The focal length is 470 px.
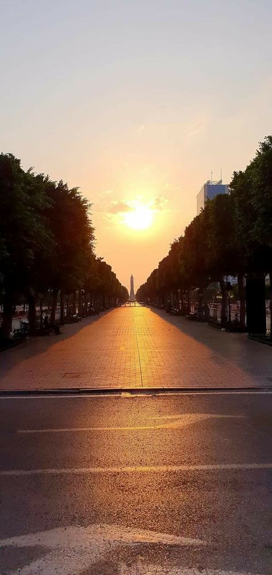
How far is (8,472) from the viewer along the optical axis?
208 inches

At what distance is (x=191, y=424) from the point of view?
727 centimetres

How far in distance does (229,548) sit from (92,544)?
3.38 ft

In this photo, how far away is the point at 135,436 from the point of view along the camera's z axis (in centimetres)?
664

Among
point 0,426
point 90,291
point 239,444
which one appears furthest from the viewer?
point 90,291

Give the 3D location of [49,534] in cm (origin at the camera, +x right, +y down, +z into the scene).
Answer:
(-69, 198, 381)

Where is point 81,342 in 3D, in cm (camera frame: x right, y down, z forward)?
(-239, 244, 2086)

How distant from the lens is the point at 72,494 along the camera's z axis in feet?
15.1

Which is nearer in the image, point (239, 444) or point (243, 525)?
point (243, 525)

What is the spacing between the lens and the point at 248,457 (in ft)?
18.5

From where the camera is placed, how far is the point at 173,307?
6341 cm

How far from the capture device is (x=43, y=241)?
19.5 metres

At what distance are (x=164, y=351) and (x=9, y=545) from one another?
44.7ft

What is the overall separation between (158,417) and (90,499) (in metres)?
3.38

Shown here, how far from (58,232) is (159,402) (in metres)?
16.6

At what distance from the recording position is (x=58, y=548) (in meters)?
3.56

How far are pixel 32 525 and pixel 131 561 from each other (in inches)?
40.8

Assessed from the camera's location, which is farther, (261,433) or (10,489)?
(261,433)

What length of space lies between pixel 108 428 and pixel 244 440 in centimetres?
206

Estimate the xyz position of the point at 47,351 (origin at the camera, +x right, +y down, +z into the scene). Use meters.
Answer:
(-3.36, 2.40, 17.94)

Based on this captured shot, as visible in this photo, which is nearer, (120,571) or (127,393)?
(120,571)

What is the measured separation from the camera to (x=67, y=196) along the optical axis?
81.8 feet

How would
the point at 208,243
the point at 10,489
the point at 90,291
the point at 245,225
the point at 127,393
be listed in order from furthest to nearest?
the point at 90,291 > the point at 208,243 > the point at 245,225 > the point at 127,393 > the point at 10,489
